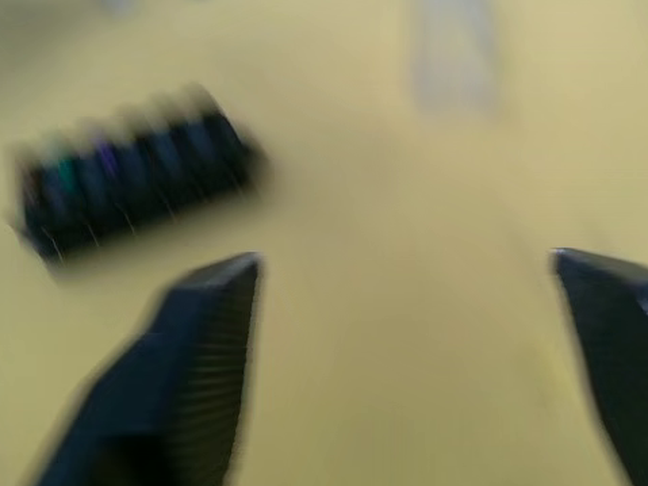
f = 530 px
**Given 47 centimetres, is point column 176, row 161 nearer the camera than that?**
yes

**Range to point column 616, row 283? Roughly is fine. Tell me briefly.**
It's roughly 8 centimetres from the lens.

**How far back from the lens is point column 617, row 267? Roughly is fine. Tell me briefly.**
That's 8 centimetres.

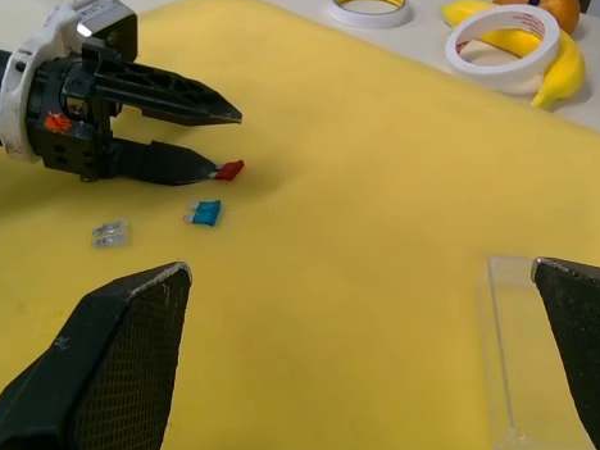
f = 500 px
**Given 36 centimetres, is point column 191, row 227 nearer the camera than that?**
yes

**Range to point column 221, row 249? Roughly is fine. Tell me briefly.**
It's roughly 26 centimetres from the lens.

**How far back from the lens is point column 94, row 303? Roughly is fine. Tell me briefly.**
That's 7 centimetres.

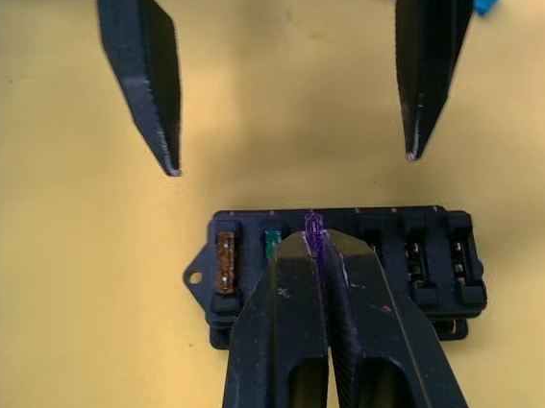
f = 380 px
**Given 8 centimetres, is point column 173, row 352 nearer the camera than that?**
no

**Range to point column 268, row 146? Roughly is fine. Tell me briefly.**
It's roughly 15 centimetres from the lens.

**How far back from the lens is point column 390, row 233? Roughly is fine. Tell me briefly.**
That's 13 centimetres.

